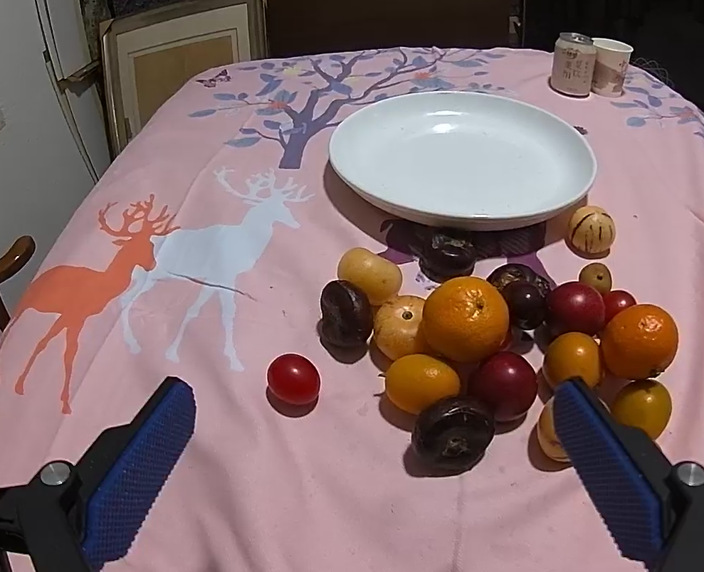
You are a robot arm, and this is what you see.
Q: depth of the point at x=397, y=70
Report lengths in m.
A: 0.632 metres
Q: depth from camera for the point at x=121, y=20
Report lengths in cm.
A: 123.0 centimetres
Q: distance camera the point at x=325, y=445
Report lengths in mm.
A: 231 millimetres
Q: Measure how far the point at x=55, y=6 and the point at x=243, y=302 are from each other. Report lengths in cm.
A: 152.6 centimetres
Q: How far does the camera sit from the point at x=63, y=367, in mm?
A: 263 millimetres
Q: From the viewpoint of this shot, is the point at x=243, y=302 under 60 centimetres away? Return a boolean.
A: True
